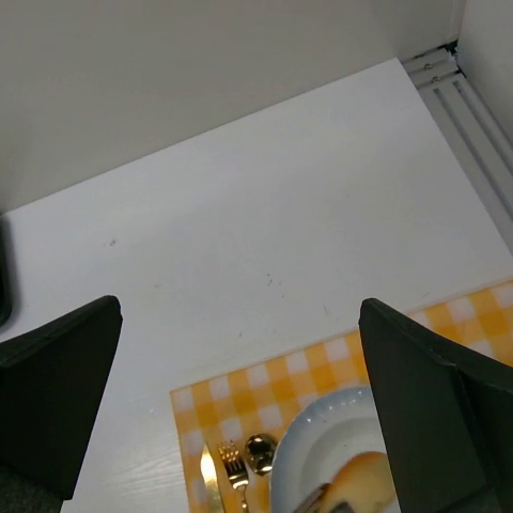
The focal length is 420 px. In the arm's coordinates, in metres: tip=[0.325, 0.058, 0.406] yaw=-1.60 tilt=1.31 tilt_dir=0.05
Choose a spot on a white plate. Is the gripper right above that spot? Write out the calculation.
White plate: pixel (338, 426)
Where the gripper would land: (347, 400)
Error right in the picture ≈ -0.013 m
Error up in the picture ≈ -0.025 m
Picture right, in the arm's axes = (cos(yaw), sin(yaw)) = (cos(-1.60), sin(-1.60)) = (-0.029, -1.000)
Picture up, in the arm's axes = (-sin(yaw), cos(yaw)) = (1.000, -0.029)
Move = error right * picture right + error up * picture up = -0.013 * (-0.029, -1.000) + (-0.025) * (1.000, -0.029) = (-0.025, 0.014) m
Goal = tip + move = (0.325, 0.058) + (-0.025, 0.014) = (0.300, 0.072) m
Distance to move = sqrt((-0.025)^2 + 0.014^2) = 0.029 m
Lined up (within 0.02 m)? 0.029 >= 0.02, so no
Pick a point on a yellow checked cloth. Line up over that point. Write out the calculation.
Yellow checked cloth: pixel (512, 323)
Where the gripper would land: (347, 400)
Error right in the picture ≈ 0.183 m
Error up in the picture ≈ 0.077 m
Picture right, in the arm's axes = (cos(yaw), sin(yaw)) = (cos(-1.60), sin(-1.60)) = (-0.029, -1.000)
Picture up, in the arm's axes = (-sin(yaw), cos(yaw)) = (1.000, -0.029)
Move = error right * picture right + error up * picture up = 0.183 * (-0.029, -1.000) + 0.077 * (1.000, -0.029) = (0.072, -0.185) m
Goal = tip + move = (0.325, 0.058) + (0.072, -0.185) = (0.397, -0.127) m
Distance to move = sqrt(0.072^2 + (-0.185)^2) = 0.199 m
Lined up already (within 0.02 m)? 0.199 >= 0.02, so no
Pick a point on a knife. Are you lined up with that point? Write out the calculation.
Knife: pixel (213, 480)
Where the gripper would land: (347, 400)
Error right in the picture ≈ -0.166 m
Error up in the picture ≈ -0.082 m
Picture right, in the arm's axes = (cos(yaw), sin(yaw)) = (cos(-1.60), sin(-1.60)) = (-0.029, -1.000)
Picture up, in the arm's axes = (-sin(yaw), cos(yaw)) = (1.000, -0.029)
Move = error right * picture right + error up * picture up = -0.166 * (-0.029, -1.000) + (-0.082) * (1.000, -0.029) = (-0.077, 0.168) m
Goal = tip + move = (0.325, 0.058) + (-0.077, 0.168) = (0.248, 0.226) m
Distance to move = sqrt((-0.077)^2 + 0.168^2) = 0.185 m
Lined up (within 0.02 m)? 0.185 >= 0.02, so no
